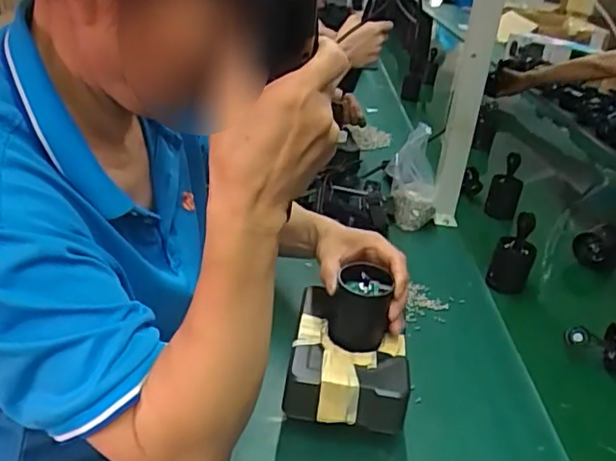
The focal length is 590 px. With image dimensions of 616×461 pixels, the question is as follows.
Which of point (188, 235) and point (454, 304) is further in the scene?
point (454, 304)

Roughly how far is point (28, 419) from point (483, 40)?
81.8 cm

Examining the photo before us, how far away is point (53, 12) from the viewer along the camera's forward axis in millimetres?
441

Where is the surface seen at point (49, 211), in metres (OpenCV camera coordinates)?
(-0.185, -0.014, 0.421)

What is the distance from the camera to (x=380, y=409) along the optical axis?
536 millimetres

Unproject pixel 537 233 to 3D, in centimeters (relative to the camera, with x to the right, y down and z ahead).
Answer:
(84.6, 1.0, 216.7)

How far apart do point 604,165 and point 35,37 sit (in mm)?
1715

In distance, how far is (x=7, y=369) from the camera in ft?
1.336

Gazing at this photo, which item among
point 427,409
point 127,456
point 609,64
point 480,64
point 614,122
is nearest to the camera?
point 127,456

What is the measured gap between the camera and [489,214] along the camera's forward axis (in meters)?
1.143

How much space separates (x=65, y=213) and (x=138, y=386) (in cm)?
13.9

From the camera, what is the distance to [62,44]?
45.6 centimetres

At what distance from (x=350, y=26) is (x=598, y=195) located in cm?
110.1

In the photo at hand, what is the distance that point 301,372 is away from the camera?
536 mm

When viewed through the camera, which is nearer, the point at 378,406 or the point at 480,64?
the point at 378,406

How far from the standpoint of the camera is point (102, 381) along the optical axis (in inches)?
16.31

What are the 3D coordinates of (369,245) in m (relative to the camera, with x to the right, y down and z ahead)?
(0.063, 0.015, 0.603)

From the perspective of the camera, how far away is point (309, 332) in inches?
23.25

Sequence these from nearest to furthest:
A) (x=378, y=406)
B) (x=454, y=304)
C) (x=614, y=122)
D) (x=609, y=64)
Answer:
(x=378, y=406) < (x=454, y=304) < (x=614, y=122) < (x=609, y=64)

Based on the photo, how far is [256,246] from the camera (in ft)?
1.239

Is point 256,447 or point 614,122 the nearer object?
point 256,447

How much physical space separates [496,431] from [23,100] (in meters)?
0.543

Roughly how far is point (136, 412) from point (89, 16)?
0.282 m
